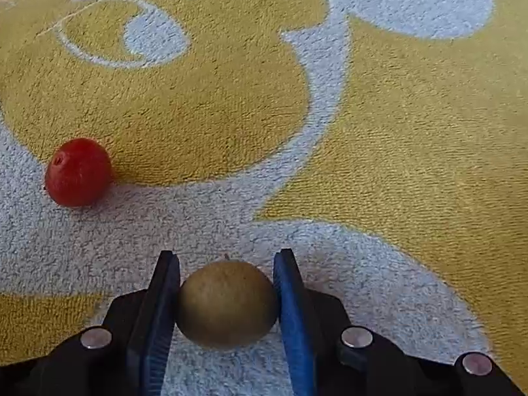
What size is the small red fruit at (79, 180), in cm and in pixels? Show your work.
Real span ≈ 2.9 cm
Edge pixels: (79, 138), (79, 208)
Span in pixels = 208 - 138 = 70 px
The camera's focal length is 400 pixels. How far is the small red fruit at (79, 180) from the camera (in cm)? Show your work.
Depth = focal length * real span / span in pixels = 400 * 2.9 / 70 = 16.6 cm
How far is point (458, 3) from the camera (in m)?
0.22
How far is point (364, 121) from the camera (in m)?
0.17
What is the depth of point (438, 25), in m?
0.21
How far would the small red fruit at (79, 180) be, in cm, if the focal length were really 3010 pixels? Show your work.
Depth = focal length * real span / span in pixels = 3010 * 2.9 / 70 = 124.7 cm
